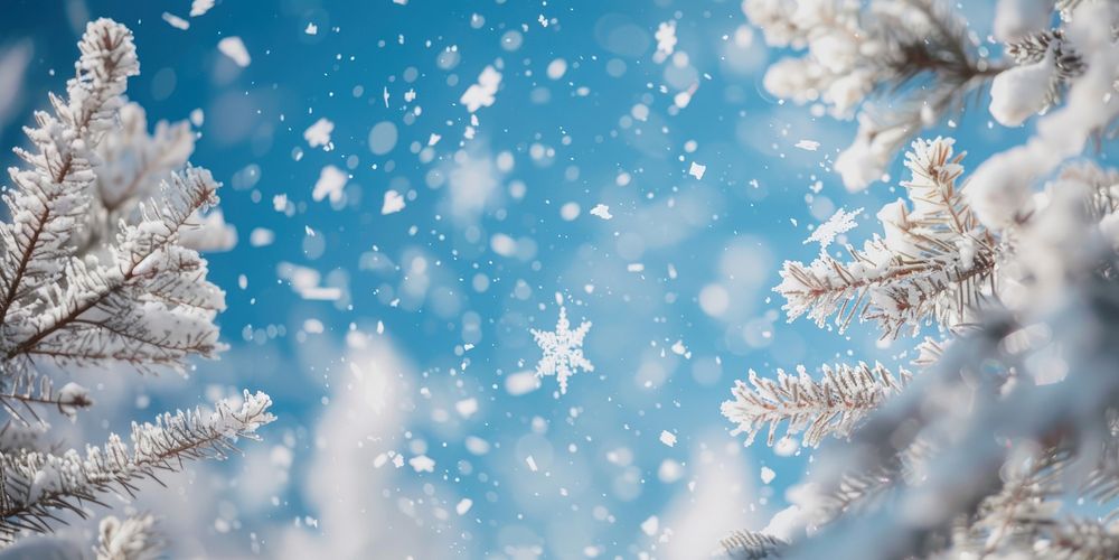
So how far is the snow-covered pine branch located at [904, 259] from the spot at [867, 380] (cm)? I get 8.7 centimetres.
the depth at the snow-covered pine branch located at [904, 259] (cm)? Looks like 49.8 centimetres.
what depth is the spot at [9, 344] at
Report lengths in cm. It's about 42.3 centimetres away.
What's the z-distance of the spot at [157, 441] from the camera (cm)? That's 46.4 centimetres.
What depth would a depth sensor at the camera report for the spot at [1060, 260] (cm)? Roughly 29.1 centimetres.
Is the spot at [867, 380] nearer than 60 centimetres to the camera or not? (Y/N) Y.
